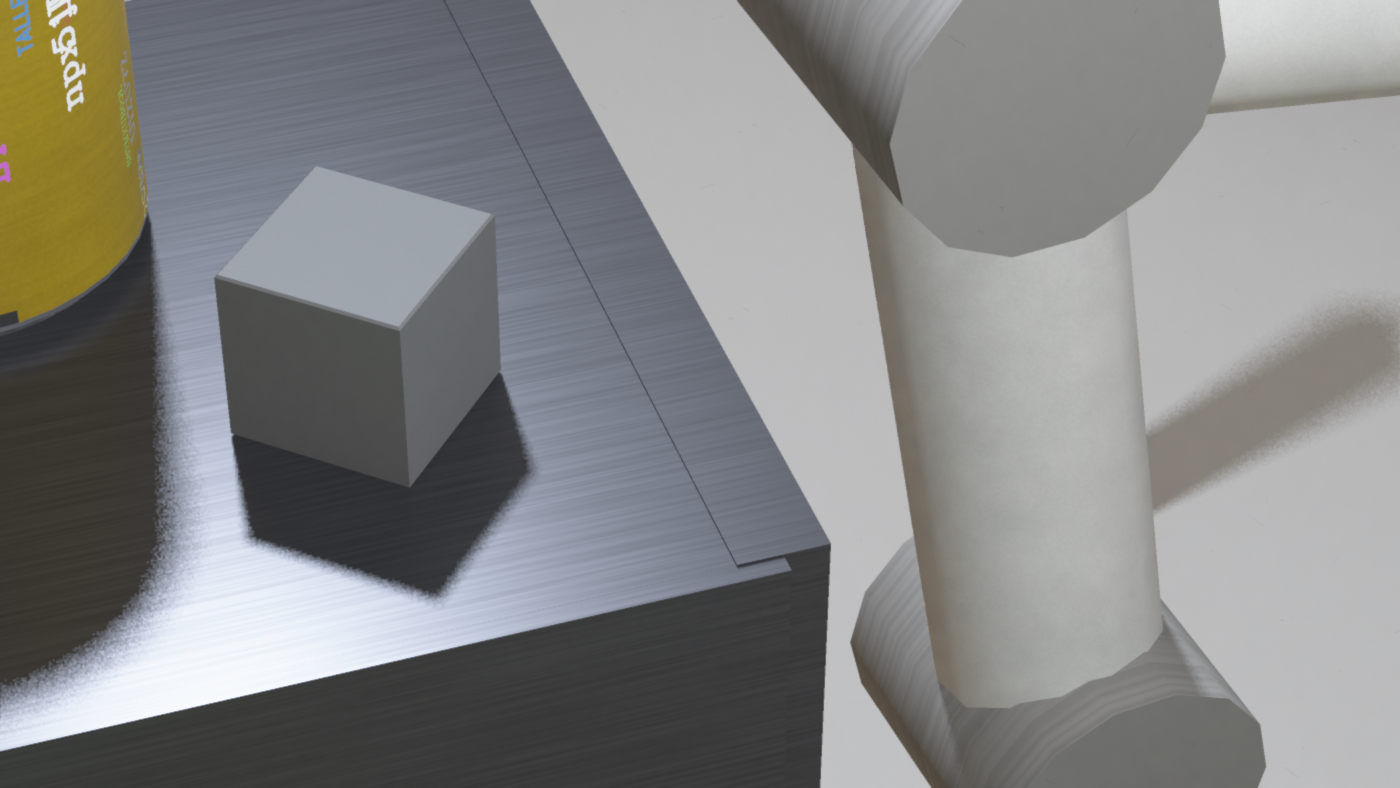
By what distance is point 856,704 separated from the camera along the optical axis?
2.111 meters

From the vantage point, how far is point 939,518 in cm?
87.9

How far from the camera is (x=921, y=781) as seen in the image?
2060mm

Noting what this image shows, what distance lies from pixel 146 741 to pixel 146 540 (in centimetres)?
4.1

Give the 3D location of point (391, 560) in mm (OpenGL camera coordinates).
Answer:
(-50, -27, -538)

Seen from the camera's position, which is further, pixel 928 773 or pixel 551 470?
pixel 928 773

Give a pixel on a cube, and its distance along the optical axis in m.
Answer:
(360,324), 0.533 m

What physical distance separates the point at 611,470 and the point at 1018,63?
0.741 ft

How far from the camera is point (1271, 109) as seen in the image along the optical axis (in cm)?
262.7

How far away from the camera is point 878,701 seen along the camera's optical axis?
0.984 metres

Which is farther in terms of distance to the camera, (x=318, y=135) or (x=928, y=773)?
(x=928, y=773)

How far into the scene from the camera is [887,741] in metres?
2.086

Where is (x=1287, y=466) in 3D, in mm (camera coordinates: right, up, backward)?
(406, -50, -2293)

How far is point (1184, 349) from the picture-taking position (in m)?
2.392

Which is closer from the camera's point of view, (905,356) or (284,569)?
(284,569)

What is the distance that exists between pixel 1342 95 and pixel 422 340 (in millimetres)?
346

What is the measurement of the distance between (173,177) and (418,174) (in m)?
0.046

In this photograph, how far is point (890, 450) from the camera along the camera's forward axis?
2.303 metres
